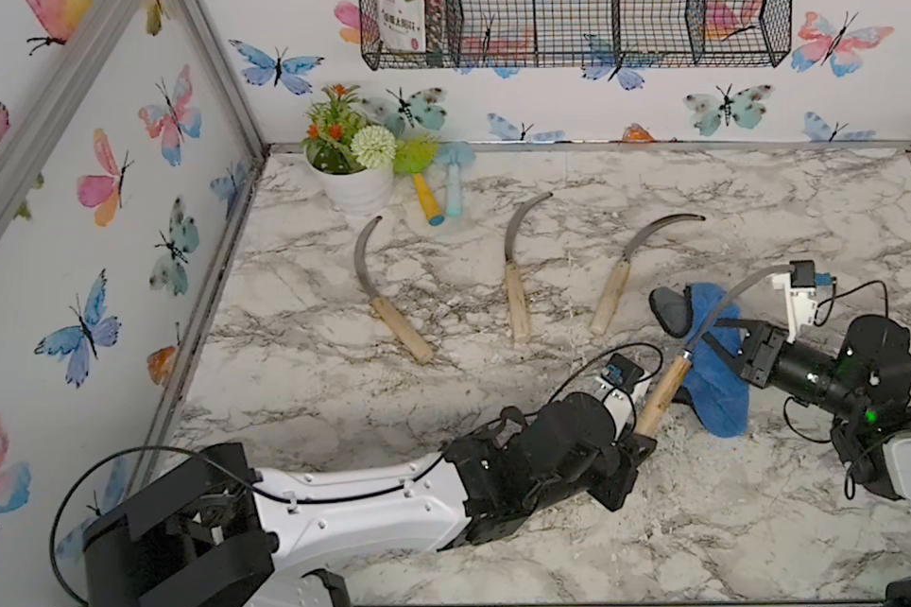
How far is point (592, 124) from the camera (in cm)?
124.0
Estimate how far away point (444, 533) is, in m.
0.567
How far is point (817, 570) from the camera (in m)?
0.809
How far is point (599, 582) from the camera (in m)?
0.804
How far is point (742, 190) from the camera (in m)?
1.174
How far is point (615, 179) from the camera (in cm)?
118.8
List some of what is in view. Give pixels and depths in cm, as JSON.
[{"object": "green yellow toy brush", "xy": [415, 158], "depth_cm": 120.1}]
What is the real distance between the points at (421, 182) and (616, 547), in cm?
62.7
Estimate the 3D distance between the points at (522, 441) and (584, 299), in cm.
42.0
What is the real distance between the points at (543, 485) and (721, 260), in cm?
53.9
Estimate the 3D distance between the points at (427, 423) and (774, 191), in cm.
65.7
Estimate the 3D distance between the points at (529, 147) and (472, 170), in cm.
11.9
